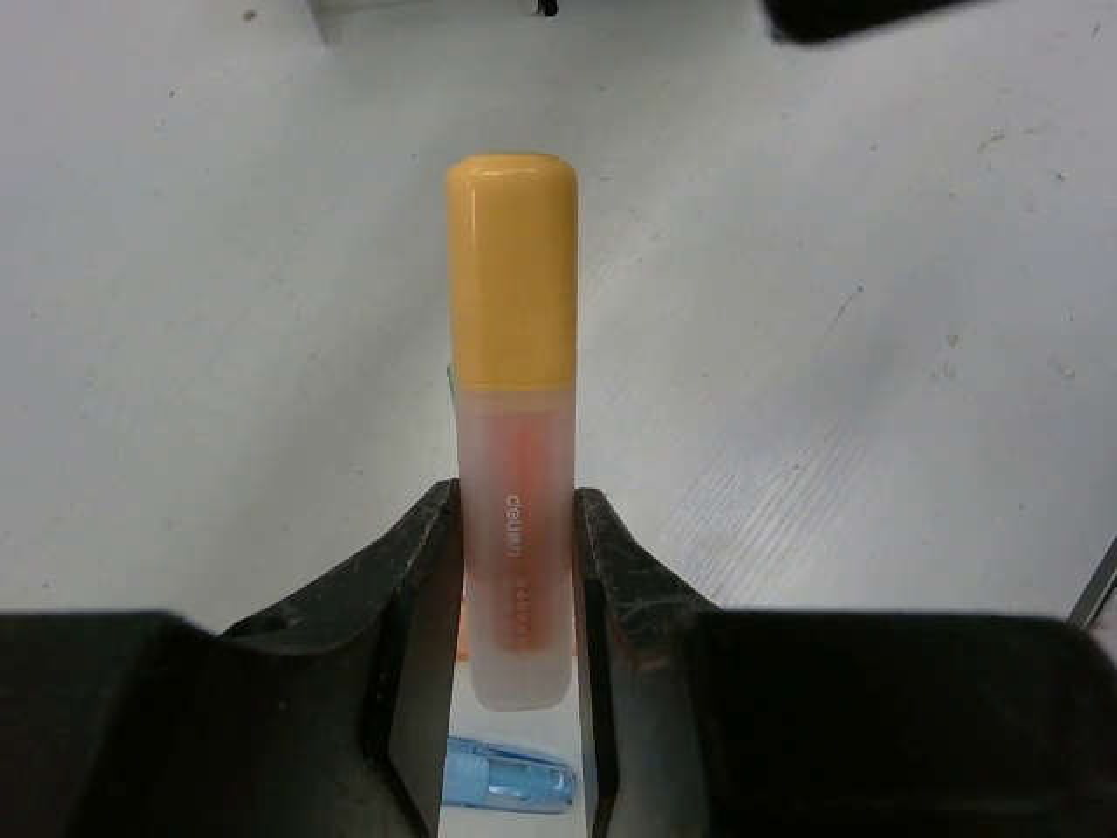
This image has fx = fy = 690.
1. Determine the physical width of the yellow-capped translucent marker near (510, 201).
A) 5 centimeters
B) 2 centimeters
B)
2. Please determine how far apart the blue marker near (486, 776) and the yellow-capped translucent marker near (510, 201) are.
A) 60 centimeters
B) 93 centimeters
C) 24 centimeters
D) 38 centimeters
C)
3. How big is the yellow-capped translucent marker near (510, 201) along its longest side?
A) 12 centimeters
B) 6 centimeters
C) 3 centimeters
A)
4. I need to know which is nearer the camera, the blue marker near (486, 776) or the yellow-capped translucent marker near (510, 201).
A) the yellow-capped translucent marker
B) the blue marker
A)
